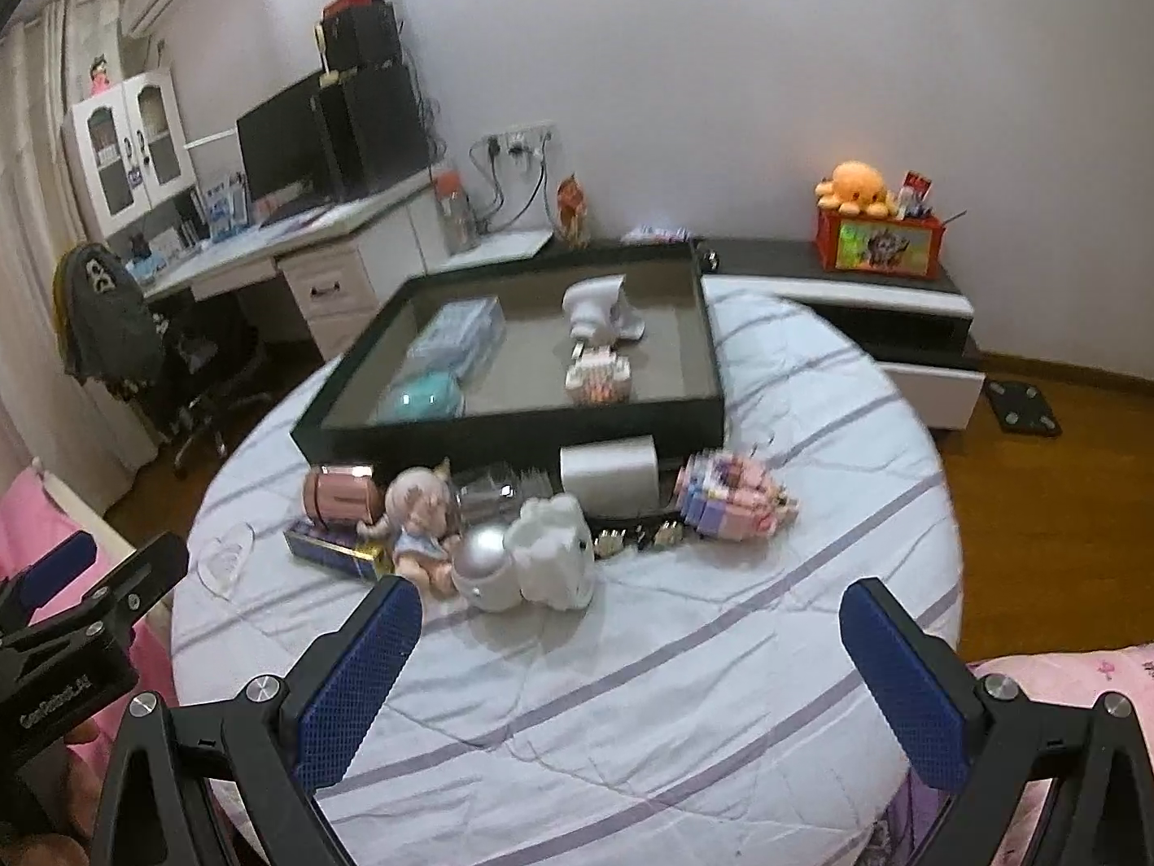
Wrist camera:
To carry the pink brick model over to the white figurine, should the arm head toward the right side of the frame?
No.
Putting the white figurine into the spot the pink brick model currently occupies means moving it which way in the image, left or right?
Right.
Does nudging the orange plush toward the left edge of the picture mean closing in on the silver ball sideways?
Yes.
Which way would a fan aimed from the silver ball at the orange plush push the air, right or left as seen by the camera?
Right.
